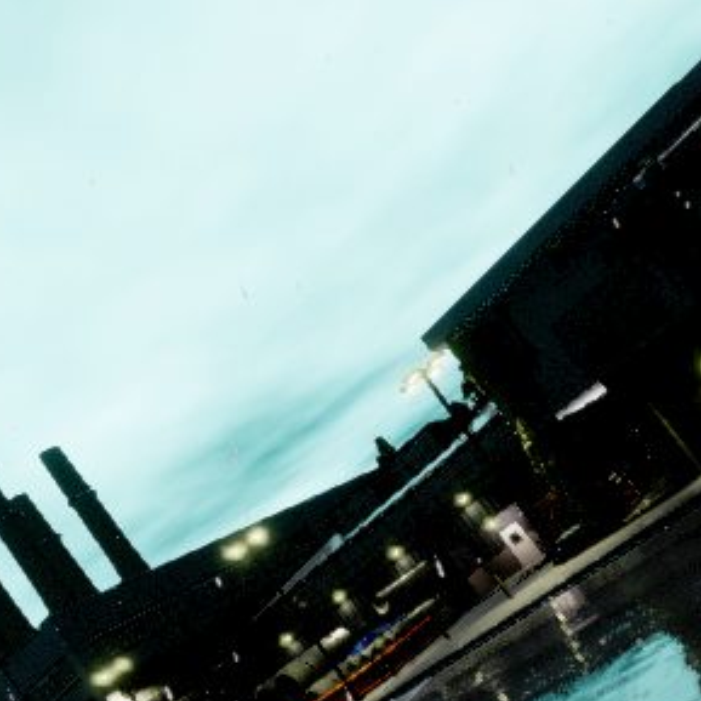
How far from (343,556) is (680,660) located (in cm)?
3940

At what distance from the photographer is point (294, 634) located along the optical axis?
51.3 metres

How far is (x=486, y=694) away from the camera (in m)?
17.6

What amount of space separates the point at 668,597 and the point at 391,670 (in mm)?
23984

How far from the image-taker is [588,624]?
17.0 meters

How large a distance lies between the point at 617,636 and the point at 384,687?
2379 cm

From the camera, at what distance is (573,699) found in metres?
12.1

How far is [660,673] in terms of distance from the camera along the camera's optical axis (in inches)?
403

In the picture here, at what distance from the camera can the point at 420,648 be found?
37.6 metres

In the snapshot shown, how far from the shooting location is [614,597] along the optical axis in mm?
17714

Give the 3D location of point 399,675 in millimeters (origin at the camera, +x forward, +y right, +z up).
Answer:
(33684, 2200, -14985)

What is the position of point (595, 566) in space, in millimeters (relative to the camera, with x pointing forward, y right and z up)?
(24067, 8141, -7164)

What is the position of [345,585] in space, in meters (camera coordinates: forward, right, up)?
(48.24, -0.24, -15.15)

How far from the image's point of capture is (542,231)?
2791cm

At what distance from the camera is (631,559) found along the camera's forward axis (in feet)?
69.9
